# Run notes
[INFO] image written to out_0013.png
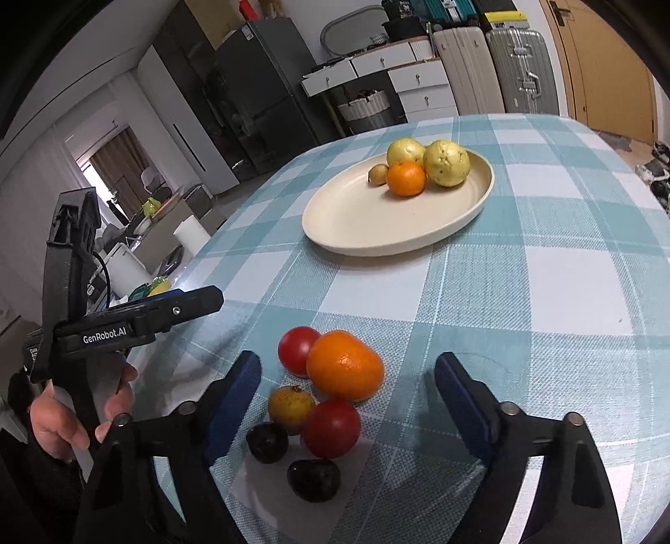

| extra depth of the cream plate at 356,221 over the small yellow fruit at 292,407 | 125 mm |
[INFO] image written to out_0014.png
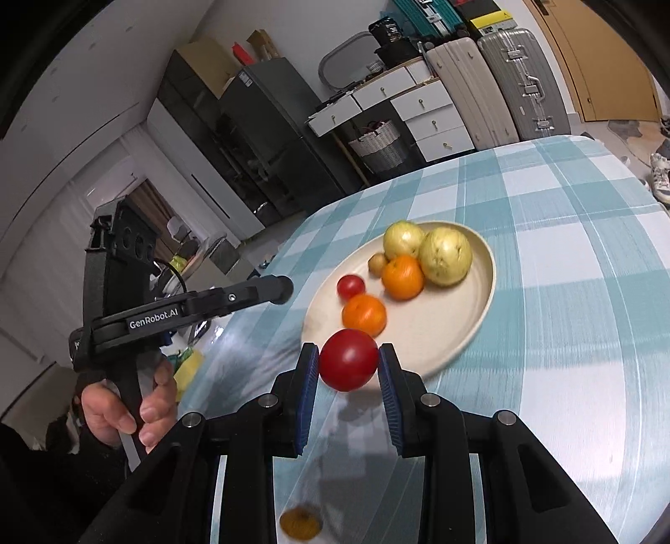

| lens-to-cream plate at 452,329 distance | 182 mm |
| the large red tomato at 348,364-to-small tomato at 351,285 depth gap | 150 mm |
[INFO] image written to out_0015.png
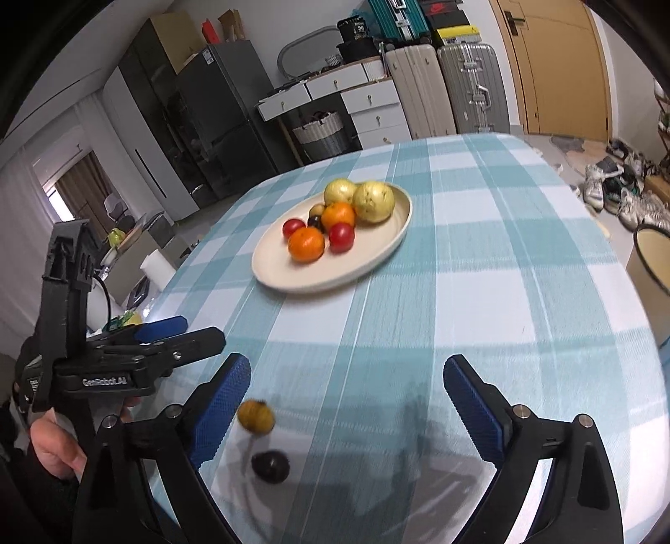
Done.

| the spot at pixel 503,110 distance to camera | 956 mm |
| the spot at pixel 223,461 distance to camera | 151 mm |
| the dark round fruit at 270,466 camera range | 123 mm |
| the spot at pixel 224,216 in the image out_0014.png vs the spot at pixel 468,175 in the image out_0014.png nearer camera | The spot at pixel 468,175 in the image out_0014.png |
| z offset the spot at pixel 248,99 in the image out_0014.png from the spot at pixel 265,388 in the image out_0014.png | 1156 mm |
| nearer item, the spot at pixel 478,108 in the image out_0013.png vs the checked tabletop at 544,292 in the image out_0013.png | The checked tabletop at 544,292 in the image out_0013.png |
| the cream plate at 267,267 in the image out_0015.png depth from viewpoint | 285 mm |
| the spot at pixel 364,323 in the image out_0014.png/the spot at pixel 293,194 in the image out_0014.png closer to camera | The spot at pixel 364,323 in the image out_0014.png |
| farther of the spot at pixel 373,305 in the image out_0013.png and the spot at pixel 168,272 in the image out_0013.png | The spot at pixel 168,272 in the image out_0013.png |
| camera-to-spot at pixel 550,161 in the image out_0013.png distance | 196 mm |
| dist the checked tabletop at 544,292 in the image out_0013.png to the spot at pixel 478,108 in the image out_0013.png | 1490 mm |
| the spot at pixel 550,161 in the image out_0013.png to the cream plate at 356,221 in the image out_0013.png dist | 242 mm |
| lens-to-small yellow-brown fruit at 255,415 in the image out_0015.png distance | 150 mm |
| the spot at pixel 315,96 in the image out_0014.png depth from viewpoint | 1621 mm |
